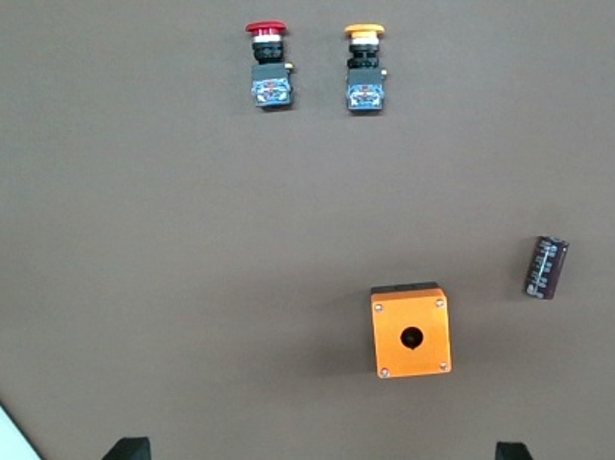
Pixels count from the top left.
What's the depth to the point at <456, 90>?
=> 580 millimetres
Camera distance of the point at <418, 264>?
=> 609 millimetres
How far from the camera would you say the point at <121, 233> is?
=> 632 millimetres
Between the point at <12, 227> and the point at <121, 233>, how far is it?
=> 114 millimetres
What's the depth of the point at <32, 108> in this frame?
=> 621 millimetres
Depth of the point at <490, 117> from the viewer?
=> 580 millimetres
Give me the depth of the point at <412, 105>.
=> 586 millimetres
